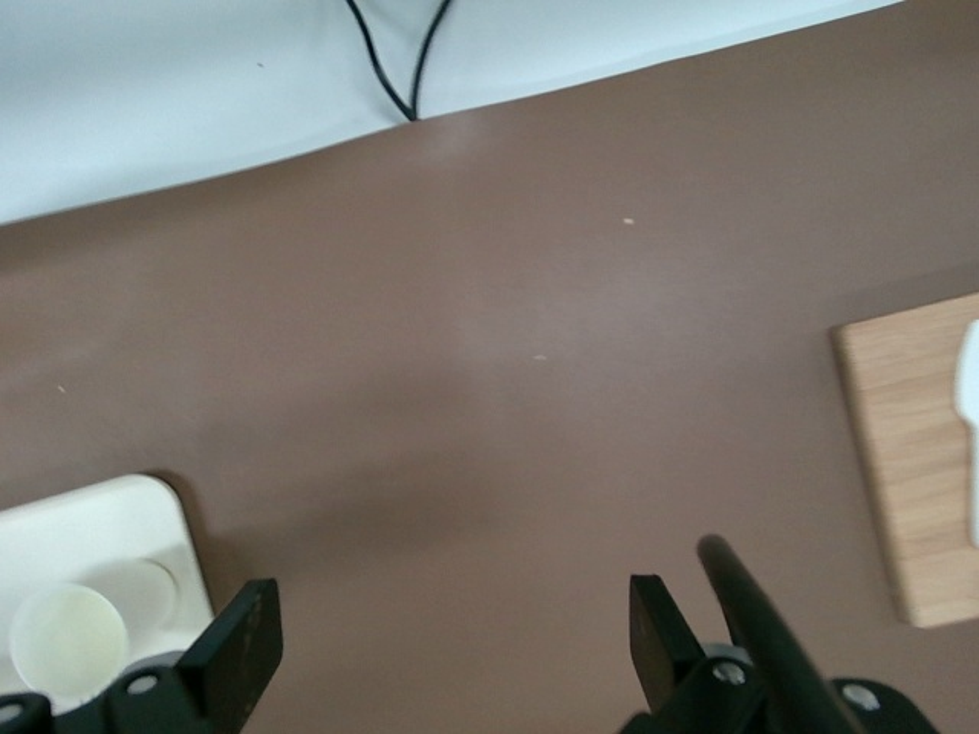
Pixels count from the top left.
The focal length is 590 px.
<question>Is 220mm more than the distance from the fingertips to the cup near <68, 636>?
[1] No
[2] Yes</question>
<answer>[1]</answer>
